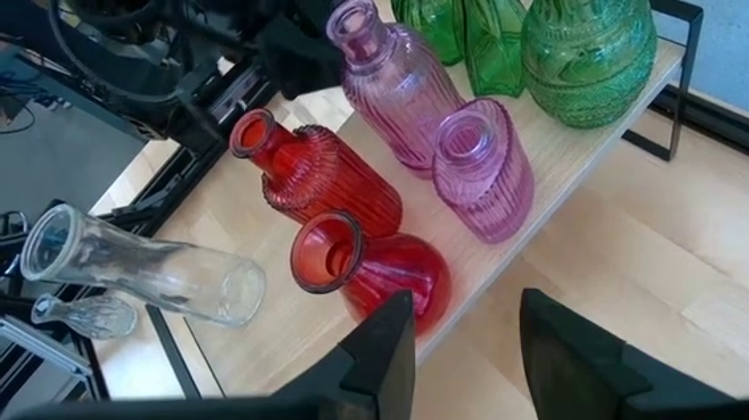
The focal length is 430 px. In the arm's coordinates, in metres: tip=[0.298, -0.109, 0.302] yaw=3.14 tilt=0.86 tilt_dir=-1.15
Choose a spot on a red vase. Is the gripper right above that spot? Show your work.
Red vase: at (320, 179)
Where the gripper would land: (589, 384)
Gap right in the picture: about -0.108 m
Gap up in the picture: about 0.100 m
Picture right, in the arm's axes = (cos(yaw), sin(yaw)) = (cos(3.14), sin(3.14)) = (-1.000, 0.002)
Picture up, in the arm's axes = (-sin(yaw), cos(yaw)) = (-0.002, -1.000)
Move = gap right * picture right + gap up * picture up = -0.108 * (-1.000, 0.002) + 0.100 * (-0.002, -1.000) = (0.108, -0.100) m
Target = tip + move = (0.298, -0.109) + (0.108, -0.100) = (0.406, -0.209) m
Distance to move = sqrt(0.108^2 + (-0.100)^2) = 0.147 m
Lined up (within 0.02 m)? 0.147 >= 0.02, so no
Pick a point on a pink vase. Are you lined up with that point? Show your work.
Pink vase: at (481, 164)
Where the gripper would land: (589, 384)
Gap right in the picture: about -0.018 m
Gap up in the picture: about 0.097 m
Picture right, in the arm's axes = (cos(yaw), sin(yaw)) = (cos(3.14), sin(3.14)) = (-1.000, 0.002)
Picture up, in the arm's axes = (-sin(yaw), cos(yaw)) = (-0.002, -1.000)
Move = gap right * picture right + gap up * picture up = -0.018 * (-1.000, 0.002) + 0.097 * (-0.002, -1.000) = (0.018, -0.097) m
Target = tip + move = (0.298, -0.109) + (0.018, -0.097) = (0.316, -0.206) m
Distance to move = sqrt(0.018^2 + (-0.097)^2) = 0.099 m
Lined up (within 0.02 m)? 0.099 >= 0.02, so no
